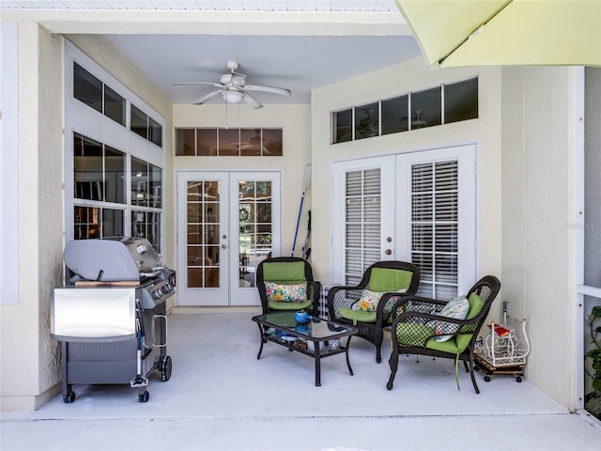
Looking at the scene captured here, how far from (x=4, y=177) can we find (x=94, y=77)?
55.3 inches

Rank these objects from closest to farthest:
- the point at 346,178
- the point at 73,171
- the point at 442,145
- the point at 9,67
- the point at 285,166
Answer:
the point at 9,67 → the point at 73,171 → the point at 442,145 → the point at 346,178 → the point at 285,166

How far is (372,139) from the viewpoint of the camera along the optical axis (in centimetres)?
509

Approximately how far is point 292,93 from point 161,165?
2151 mm

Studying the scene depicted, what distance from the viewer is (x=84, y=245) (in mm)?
3053

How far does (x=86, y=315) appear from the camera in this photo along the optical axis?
291 centimetres

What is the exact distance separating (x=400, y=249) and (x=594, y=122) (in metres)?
2.37

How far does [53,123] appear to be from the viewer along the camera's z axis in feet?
10.3

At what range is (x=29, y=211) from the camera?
116 inches

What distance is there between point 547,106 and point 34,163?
3878mm

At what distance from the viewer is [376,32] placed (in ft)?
10.3

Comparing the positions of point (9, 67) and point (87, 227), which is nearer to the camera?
point (9, 67)

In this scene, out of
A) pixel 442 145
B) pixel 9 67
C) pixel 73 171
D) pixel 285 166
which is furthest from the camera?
pixel 285 166

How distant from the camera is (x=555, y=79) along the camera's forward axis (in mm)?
3062

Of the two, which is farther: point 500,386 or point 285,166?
point 285,166

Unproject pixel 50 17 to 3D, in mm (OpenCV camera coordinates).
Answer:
(-1783, -1482, 2908)

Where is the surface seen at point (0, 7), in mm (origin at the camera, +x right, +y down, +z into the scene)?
(-2109, -1534, 2869)

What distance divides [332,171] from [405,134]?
1.12 meters

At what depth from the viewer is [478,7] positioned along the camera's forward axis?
1267mm

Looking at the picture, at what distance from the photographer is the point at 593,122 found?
289 centimetres

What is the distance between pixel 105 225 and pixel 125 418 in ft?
6.54

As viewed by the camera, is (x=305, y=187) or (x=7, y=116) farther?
(x=305, y=187)

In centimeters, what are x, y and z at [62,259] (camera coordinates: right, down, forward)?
(-191, 27, 327)
